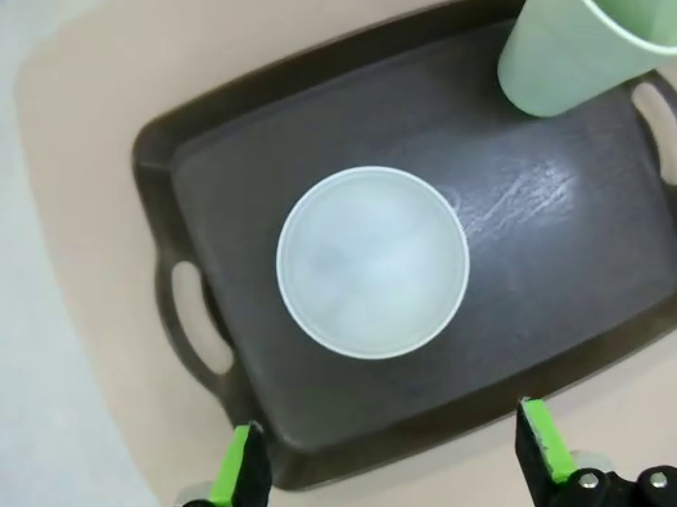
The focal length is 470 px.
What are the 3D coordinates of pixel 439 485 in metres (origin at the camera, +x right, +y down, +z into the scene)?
(0.081, 0.190, 0.342)

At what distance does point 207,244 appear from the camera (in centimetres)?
32.3

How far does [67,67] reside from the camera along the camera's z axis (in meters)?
0.313

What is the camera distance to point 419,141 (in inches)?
12.84

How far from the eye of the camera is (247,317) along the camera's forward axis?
32.6 centimetres

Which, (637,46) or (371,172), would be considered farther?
(371,172)

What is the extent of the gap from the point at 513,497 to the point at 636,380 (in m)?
0.152

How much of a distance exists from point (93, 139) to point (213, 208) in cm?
11.4

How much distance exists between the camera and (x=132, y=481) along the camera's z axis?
1.171ft

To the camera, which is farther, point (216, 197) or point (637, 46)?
point (216, 197)

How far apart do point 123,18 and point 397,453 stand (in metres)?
0.404

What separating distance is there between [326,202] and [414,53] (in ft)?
0.444

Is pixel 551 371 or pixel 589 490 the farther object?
pixel 551 371

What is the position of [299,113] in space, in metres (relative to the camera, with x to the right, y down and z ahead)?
(-0.028, -0.100, 0.322)

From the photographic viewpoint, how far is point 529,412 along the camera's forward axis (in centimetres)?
11.7

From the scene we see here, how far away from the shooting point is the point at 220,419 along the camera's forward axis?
12.83 inches

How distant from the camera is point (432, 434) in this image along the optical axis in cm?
33.3

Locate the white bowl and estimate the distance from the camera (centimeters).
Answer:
[373, 261], 30.8 centimeters
